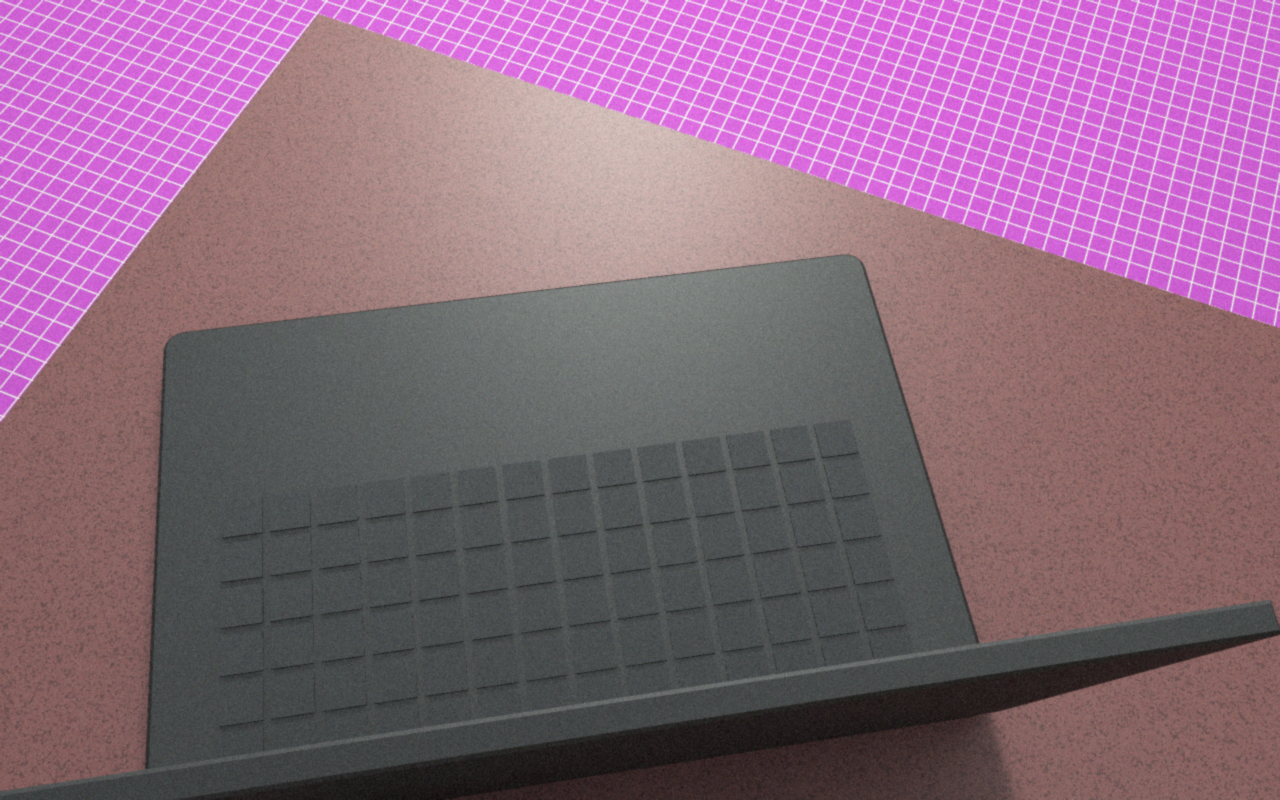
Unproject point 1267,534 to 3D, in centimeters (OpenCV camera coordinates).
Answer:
(26.4, 5.7, 50.1)

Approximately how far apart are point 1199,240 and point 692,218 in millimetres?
1064

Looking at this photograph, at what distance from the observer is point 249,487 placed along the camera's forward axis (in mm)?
489

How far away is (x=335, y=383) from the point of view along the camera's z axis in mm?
514

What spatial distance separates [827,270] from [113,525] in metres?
0.33

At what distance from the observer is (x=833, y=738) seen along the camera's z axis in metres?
0.45

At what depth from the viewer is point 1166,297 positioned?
560mm

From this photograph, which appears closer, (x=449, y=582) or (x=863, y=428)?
(x=449, y=582)

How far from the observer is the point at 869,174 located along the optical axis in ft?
4.79

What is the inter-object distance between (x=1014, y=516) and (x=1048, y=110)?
1155 millimetres

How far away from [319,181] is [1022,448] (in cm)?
35.4

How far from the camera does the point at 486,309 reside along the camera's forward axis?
53.4 cm

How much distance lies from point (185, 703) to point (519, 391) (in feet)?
0.59

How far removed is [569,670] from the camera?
0.45 meters

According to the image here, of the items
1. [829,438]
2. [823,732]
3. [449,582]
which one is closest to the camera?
[823,732]

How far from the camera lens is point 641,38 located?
1565 millimetres

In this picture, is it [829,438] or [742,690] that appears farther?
[829,438]

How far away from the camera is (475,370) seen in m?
0.52

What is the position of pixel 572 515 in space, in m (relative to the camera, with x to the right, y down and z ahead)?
(-0.027, 0.047, 0.485)

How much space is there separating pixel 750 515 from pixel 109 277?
3.632ft

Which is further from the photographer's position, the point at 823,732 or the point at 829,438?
the point at 829,438

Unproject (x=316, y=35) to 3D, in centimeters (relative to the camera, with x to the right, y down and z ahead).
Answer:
(-17.2, -19.3, 63.2)

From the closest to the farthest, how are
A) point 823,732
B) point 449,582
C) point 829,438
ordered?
point 823,732
point 449,582
point 829,438
